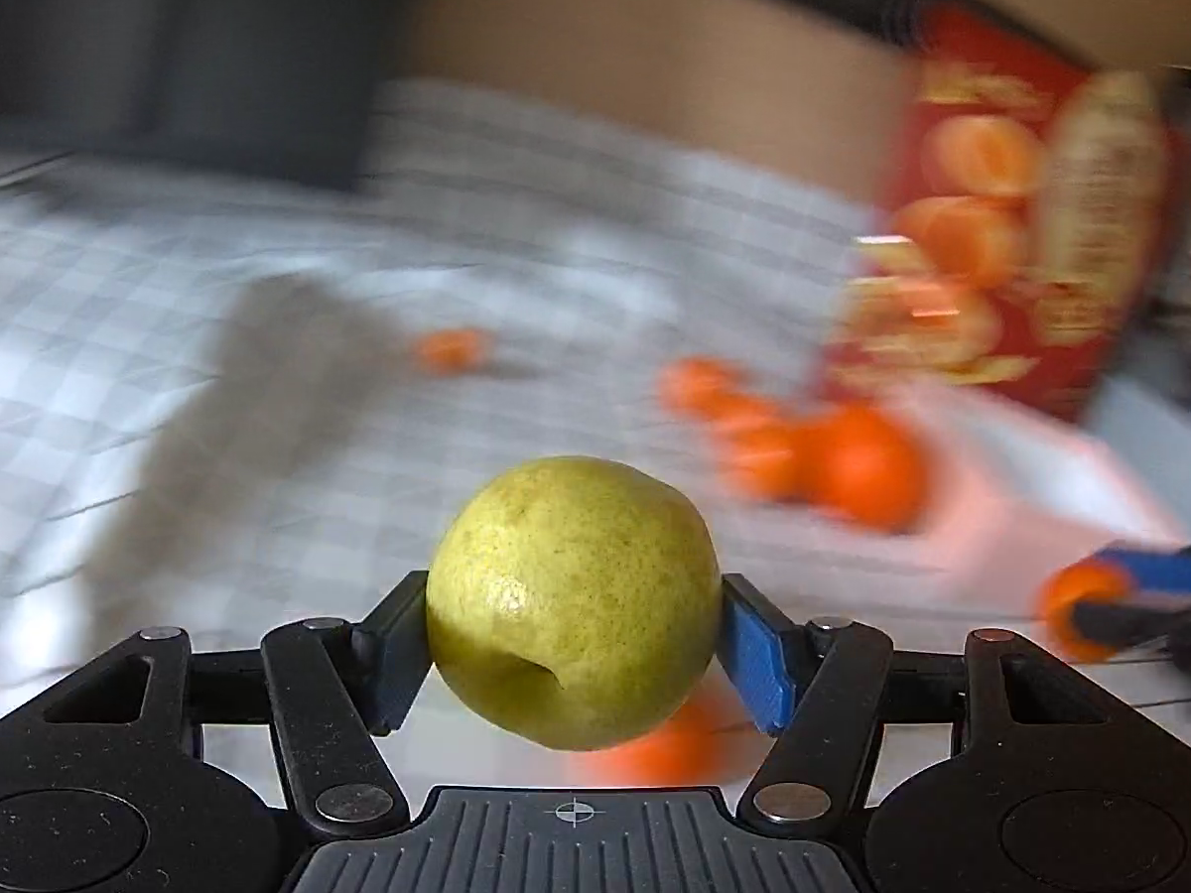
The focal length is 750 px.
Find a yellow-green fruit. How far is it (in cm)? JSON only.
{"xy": [572, 587], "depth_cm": 11.3}
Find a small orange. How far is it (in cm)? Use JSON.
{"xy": [457, 350], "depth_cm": 45.9}
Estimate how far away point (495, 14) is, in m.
0.518
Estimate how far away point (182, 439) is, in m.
0.287
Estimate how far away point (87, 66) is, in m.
0.374
